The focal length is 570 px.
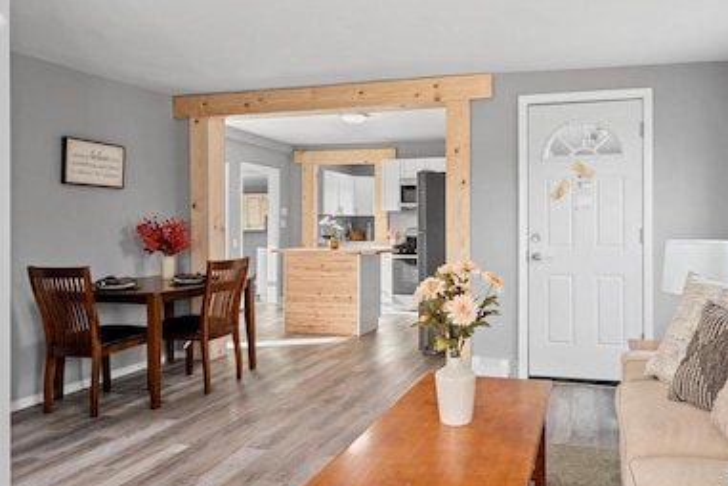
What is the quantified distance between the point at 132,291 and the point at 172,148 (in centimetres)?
171

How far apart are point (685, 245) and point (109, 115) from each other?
13.7ft

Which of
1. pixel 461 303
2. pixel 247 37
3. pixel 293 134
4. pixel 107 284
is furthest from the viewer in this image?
pixel 293 134

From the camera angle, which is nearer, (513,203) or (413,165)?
(513,203)

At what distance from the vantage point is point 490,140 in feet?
13.7

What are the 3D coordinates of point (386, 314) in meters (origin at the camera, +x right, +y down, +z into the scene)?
(0.34, 0.92, 7.39)

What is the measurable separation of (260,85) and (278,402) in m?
2.52

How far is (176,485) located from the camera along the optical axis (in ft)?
8.88

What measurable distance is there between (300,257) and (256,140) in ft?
7.38

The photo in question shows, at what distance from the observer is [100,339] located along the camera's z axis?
3719 mm

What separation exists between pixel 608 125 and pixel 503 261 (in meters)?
1.26

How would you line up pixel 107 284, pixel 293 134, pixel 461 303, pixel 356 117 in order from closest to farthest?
pixel 461 303, pixel 107 284, pixel 356 117, pixel 293 134

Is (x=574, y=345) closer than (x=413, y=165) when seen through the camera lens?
Yes

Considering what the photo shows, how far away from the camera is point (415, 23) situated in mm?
3149

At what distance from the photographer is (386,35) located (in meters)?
3.38

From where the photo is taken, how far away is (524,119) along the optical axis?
4.06 meters

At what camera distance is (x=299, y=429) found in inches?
130

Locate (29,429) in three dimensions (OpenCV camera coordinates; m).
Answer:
(-1.84, 1.04, 3.54)

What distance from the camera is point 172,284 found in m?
4.29

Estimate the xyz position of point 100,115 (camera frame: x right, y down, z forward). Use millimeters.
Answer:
(-1947, -970, 4571)

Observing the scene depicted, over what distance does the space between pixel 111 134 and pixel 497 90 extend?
2.99m

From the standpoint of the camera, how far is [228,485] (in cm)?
267

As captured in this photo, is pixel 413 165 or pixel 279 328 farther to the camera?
pixel 413 165
